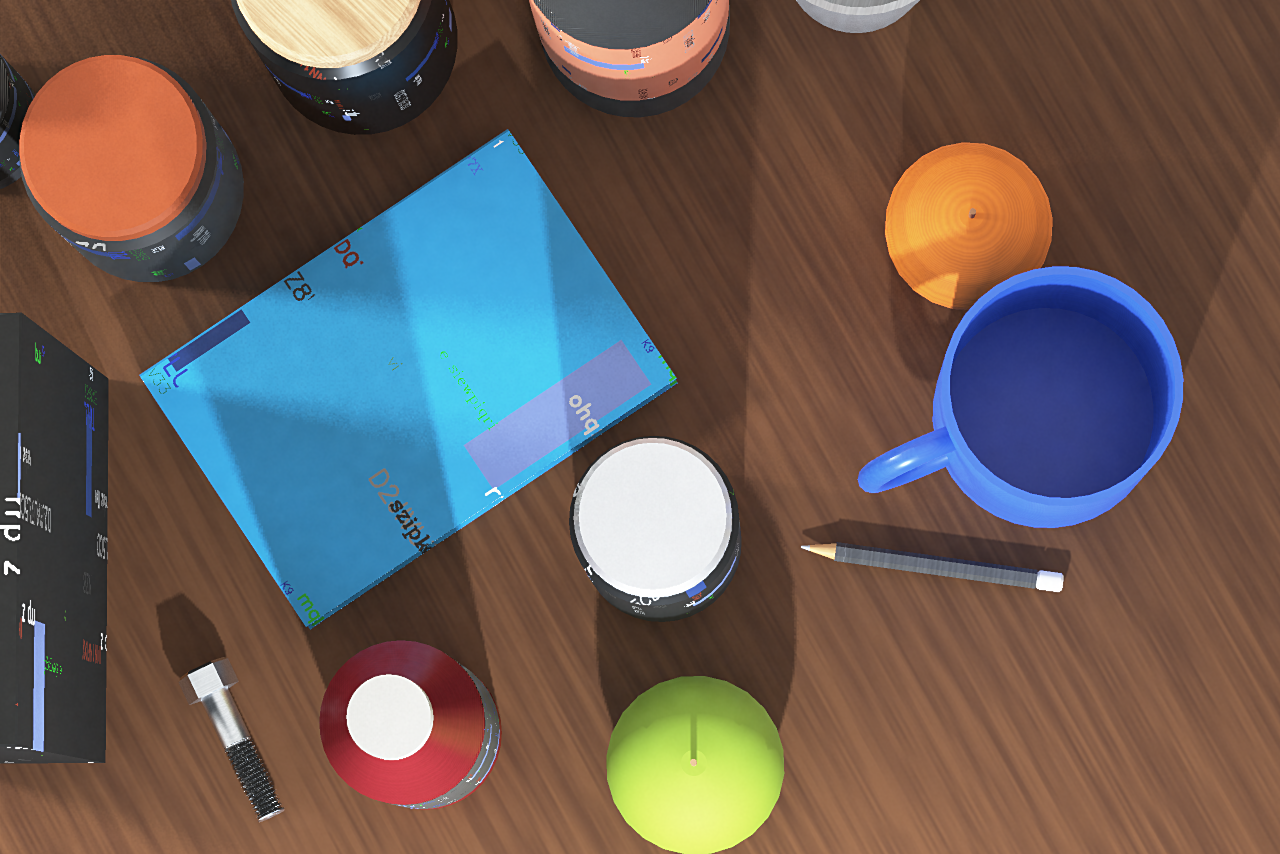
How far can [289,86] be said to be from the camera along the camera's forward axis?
69.65 inches

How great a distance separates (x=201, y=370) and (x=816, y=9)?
281 mm

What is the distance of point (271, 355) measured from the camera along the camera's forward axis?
1.827 meters

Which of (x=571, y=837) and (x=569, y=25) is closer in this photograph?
(x=569, y=25)

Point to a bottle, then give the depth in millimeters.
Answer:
(410, 726), 1654 millimeters

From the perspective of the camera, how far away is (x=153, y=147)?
173.6 cm

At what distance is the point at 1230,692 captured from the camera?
5.969ft

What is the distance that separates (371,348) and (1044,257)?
0.265 meters

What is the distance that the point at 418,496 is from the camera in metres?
1.820

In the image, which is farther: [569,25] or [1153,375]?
[1153,375]

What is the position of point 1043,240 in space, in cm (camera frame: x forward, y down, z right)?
(179.5, -7.2, 15.6)

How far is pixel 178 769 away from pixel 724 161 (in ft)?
1.058

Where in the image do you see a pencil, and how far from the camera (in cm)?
(940, 566), 182.1 cm

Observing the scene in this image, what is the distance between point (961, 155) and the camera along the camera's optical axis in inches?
70.58

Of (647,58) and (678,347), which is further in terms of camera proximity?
(678,347)

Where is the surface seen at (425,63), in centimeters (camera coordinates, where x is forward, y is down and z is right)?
(177.5, -13.9, -8.2)

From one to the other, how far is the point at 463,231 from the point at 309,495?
0.120 m

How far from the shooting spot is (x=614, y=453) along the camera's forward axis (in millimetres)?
1704

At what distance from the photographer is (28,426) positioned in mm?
1646
